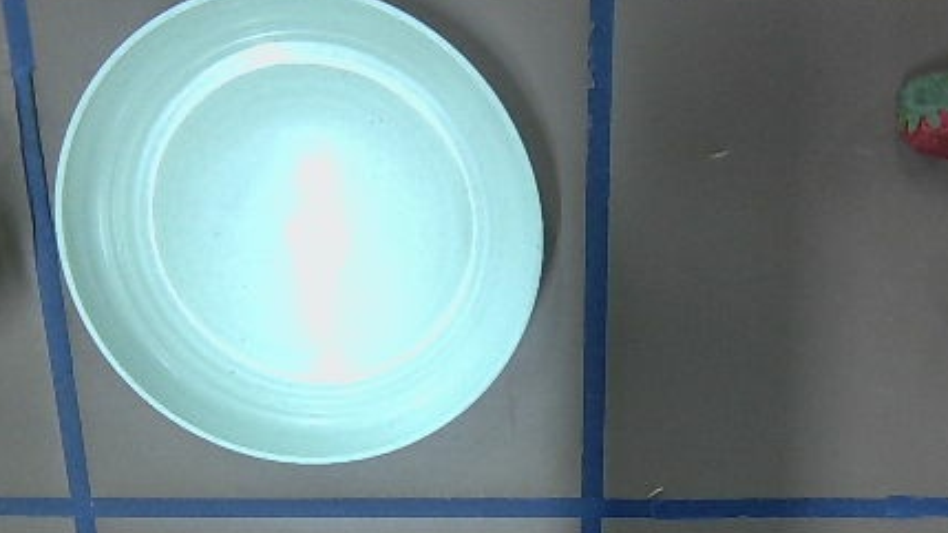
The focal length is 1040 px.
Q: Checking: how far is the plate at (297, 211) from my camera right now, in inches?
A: 17.2 inches.
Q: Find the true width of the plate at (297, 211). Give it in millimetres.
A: 198 millimetres.
